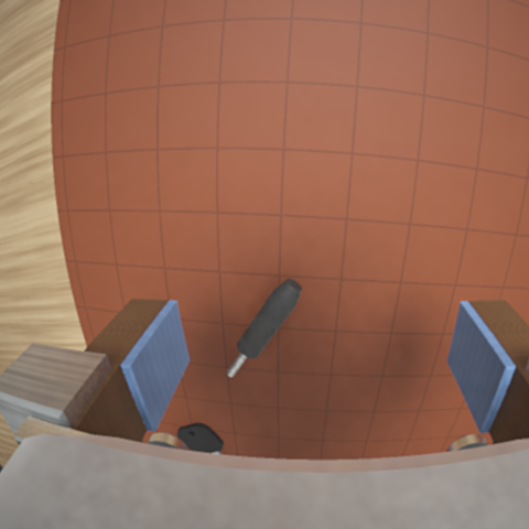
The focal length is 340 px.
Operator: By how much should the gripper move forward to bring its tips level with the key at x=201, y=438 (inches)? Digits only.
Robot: 1.8
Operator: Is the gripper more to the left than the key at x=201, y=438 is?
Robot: Nope.
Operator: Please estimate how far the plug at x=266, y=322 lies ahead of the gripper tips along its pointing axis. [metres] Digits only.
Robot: 0.040
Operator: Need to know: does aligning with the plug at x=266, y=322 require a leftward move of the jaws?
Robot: Yep.
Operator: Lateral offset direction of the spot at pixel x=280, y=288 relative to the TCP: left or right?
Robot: left
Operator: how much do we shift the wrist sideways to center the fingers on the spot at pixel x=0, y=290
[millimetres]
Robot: 187 left
